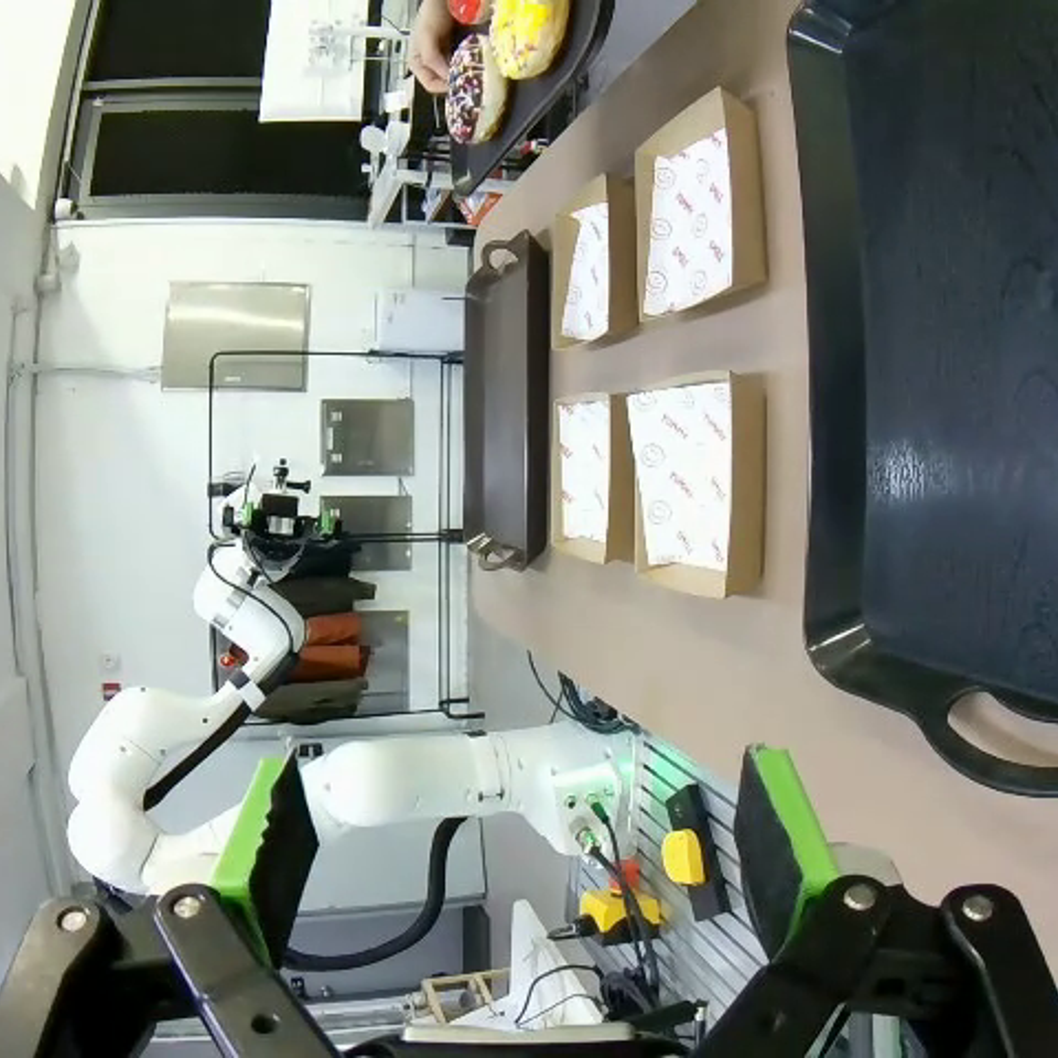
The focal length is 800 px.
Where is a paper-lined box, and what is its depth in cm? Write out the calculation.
Position in the image: (695, 428)
Edge pixels: (695, 376), (702, 594)
Size in the image = sqrt((702 - 695)^2 + (594 - 376)^2) = 218 px
Actual size ≈ 14.6 cm
Depth = focal length * actual size / size in the image = 800 * 14.6 / 218 = 53.6 cm
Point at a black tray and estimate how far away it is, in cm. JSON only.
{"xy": [1003, 153], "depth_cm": 27.9}
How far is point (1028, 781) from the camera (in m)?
0.257
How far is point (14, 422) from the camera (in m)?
3.364
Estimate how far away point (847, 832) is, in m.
0.414
